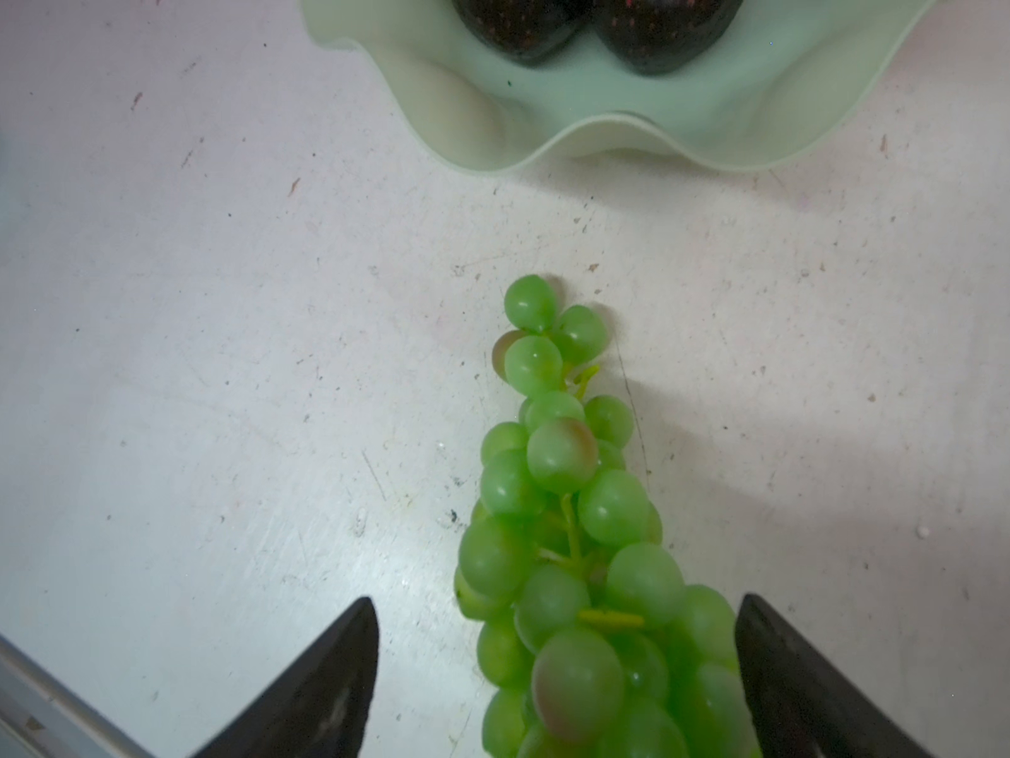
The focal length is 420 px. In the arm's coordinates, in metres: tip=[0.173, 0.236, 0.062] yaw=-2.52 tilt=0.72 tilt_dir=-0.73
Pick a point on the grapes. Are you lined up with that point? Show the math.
Grapes: at (559, 499)
Going straight down, the gripper lands at: (547, 618)
Gap right in the picture ≈ 0.002 m
Gap up in the picture ≈ 0.025 m
Picture right, in the arm's axes = (cos(yaw), sin(yaw)) = (cos(-2.52), sin(-2.52)) = (-0.813, -0.582)
Picture up, in the arm's axes = (-sin(yaw), cos(yaw)) = (0.582, -0.813)
Move = gap right × picture right + gap up × picture up = 0.002 × (-0.813, -0.582) + 0.025 × (0.582, -0.813) = (0.013, -0.021) m
Target = tip + move = (0.173, 0.236) + (0.013, -0.021) = (0.186, 0.215) m
Length of the move = √(0.013² + (-0.021)²) = 0.025 m
Lined up (within 0.02 m)? 0.025 ≥ 0.02, so no
